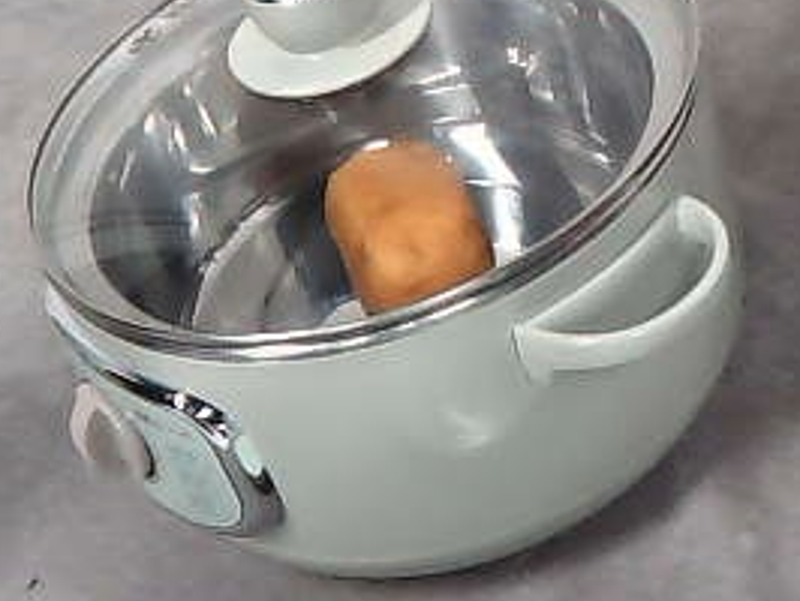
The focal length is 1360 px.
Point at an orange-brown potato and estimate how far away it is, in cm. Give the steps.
Position in the image: (401, 214)
Edges: (337, 247), (468, 194)
Apparent span = sqrt((468 - 337)^2 + (247 - 194)^2) = 141 px
True span ≈ 5.2 cm
Distance = focal length * true span / apparent span = 1360 * 5.2 / 141 = 50.2 cm
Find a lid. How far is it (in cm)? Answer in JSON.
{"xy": [509, 34], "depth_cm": 53.2}
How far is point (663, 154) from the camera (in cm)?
41.4
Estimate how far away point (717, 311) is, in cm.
42.2
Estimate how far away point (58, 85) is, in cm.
80.8
